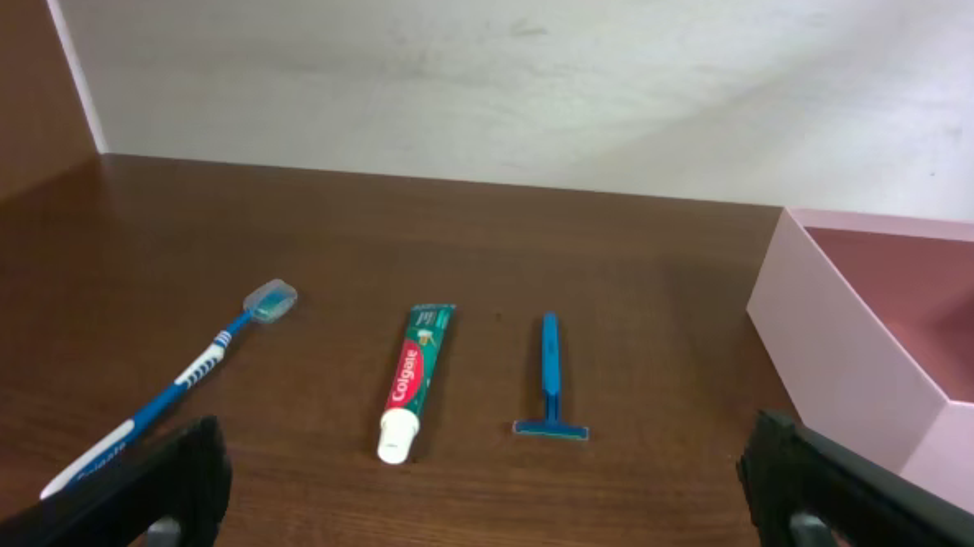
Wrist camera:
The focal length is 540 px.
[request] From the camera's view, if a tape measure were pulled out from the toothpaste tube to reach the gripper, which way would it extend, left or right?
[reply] right
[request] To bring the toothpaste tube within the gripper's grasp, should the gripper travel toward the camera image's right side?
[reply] no
